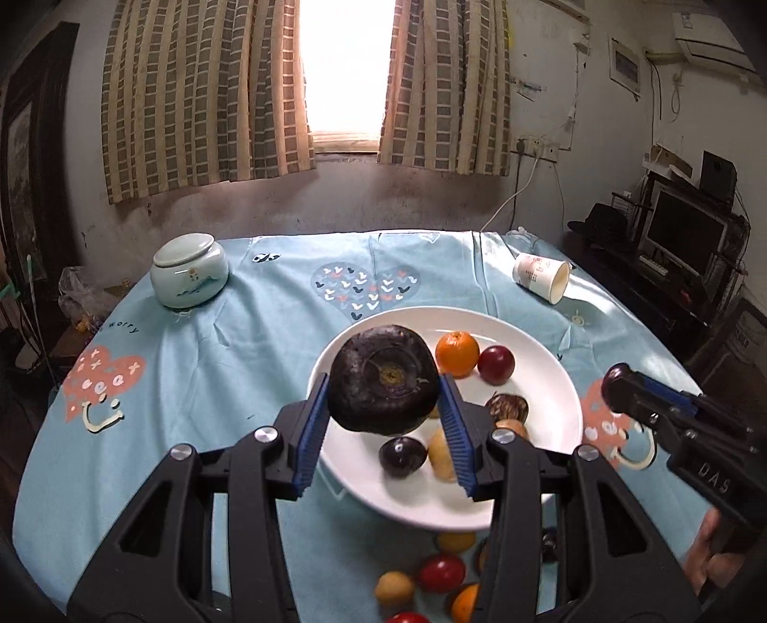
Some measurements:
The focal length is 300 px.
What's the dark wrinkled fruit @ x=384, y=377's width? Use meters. 0.042
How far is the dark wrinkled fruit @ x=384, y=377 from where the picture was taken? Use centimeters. 10.6
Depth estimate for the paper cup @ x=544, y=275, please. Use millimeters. 405
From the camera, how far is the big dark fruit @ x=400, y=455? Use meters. 0.194
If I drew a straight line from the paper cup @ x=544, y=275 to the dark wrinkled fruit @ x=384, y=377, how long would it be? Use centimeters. 39.5
